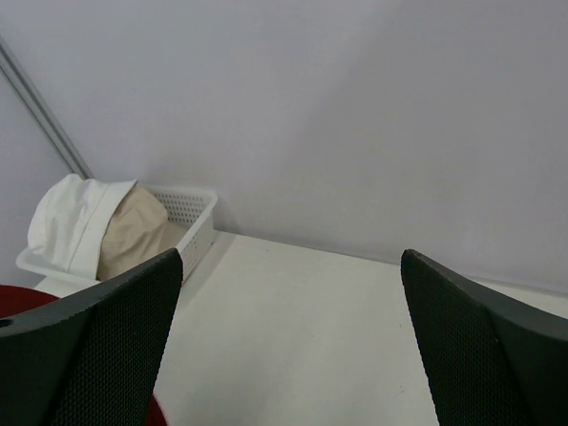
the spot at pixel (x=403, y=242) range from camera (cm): 62.8
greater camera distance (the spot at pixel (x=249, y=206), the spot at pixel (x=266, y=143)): spot at pixel (x=249, y=206)
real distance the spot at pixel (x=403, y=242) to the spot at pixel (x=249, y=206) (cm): 30.1
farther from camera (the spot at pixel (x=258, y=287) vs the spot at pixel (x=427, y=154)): spot at pixel (x=258, y=287)
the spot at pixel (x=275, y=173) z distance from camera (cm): 65.3
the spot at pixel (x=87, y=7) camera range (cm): 59.4
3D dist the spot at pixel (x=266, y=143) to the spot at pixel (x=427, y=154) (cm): 25.4
